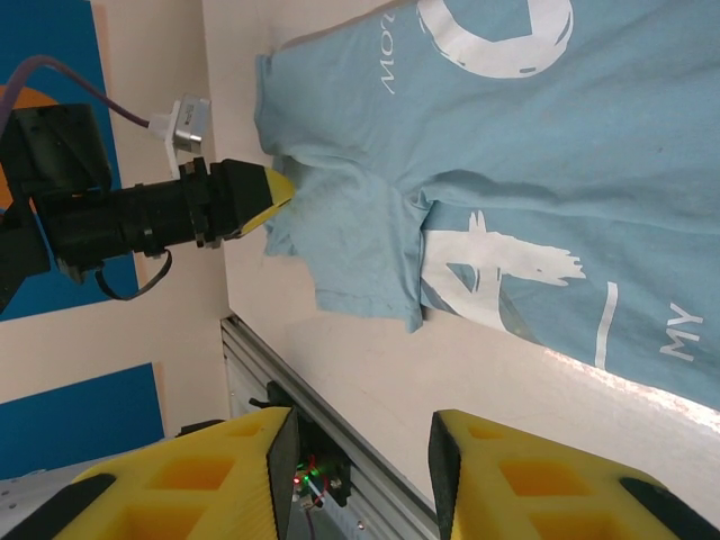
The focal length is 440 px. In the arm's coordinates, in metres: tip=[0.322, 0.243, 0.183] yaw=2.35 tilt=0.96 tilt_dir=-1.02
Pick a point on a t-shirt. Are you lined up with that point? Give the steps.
T-shirt: pixel (501, 162)
Where the gripper would land, going straight down: (685, 284)
Gap right in the picture ≈ -0.101 m
Gap up in the picture ≈ 0.047 m
Picture right, in the arm's axes = (cos(yaw), sin(yaw)) = (cos(2.35), sin(2.35)) = (-0.703, 0.711)
Picture up, in the arm's axes = (-sin(yaw), cos(yaw)) = (-0.711, -0.703)
Move = gap right · picture right + gap up · picture up = -0.101 · (-0.703, 0.711) + 0.047 · (-0.711, -0.703) = (0.038, -0.105) m
Goal = tip + move = (0.322, 0.243) + (0.038, -0.105) = (0.360, 0.138) m
Length of the move = √(0.038² + (-0.105)²) = 0.112 m
Lined up (within 0.02 m)? 0.112 ≥ 0.02, so no
